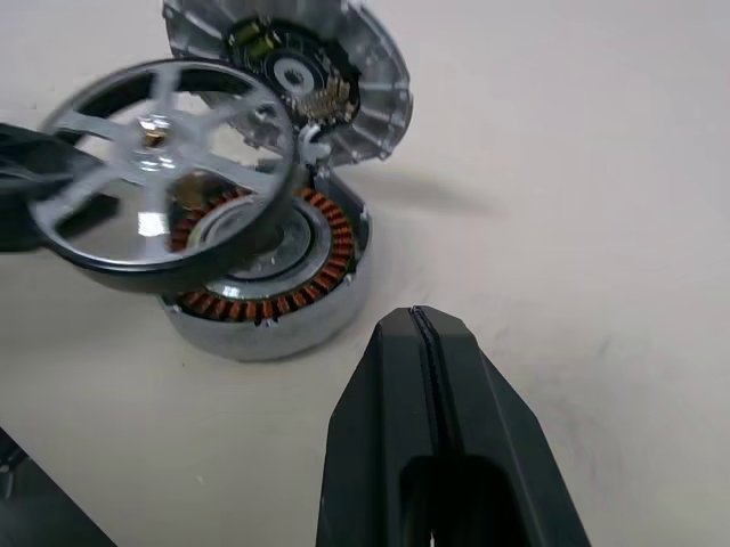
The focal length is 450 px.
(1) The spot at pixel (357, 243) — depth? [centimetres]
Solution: 17.8
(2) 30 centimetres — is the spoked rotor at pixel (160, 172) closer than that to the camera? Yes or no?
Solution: Yes.
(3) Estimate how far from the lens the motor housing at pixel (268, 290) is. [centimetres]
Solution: 16.2
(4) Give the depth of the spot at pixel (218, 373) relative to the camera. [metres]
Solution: 0.173
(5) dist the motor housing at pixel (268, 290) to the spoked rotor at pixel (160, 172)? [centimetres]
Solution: 5.5
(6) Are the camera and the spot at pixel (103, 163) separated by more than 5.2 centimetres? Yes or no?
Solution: Yes.
